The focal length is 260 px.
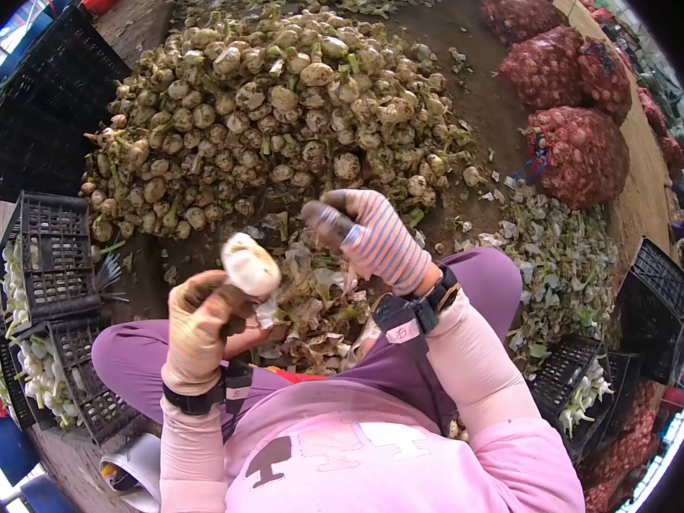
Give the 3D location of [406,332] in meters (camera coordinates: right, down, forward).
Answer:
(0.058, 0.067, 0.224)

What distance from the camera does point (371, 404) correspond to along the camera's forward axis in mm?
279

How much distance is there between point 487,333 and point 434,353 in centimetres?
6.7

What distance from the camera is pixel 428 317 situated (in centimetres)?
23.0

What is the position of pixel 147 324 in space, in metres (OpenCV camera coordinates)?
(-0.308, 0.106, 0.324)

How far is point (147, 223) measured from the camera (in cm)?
50.2

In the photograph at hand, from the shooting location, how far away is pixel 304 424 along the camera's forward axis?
0.25m

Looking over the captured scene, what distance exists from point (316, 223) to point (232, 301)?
0.318 ft

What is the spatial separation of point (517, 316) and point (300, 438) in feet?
2.54

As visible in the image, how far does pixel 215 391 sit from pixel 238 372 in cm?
3.7

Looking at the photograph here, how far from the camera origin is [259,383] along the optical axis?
383 mm

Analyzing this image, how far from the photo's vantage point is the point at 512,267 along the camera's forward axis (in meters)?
0.29

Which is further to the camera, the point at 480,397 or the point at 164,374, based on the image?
the point at 480,397

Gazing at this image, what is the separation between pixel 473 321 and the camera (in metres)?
0.25

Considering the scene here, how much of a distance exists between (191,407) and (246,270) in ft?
0.53

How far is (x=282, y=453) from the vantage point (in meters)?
0.19

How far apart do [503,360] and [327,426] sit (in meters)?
0.21

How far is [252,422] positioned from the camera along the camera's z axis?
0.28 m

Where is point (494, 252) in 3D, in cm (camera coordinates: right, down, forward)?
(19.6, -0.7, 29.8)
